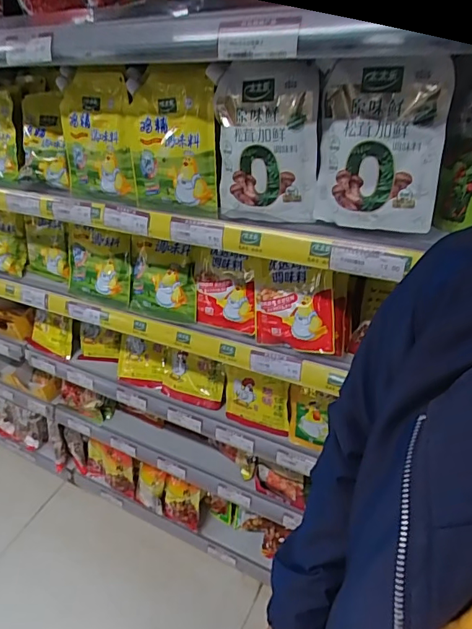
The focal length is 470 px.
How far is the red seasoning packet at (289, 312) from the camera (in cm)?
76.5
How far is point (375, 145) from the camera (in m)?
0.543
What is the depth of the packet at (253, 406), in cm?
97.9
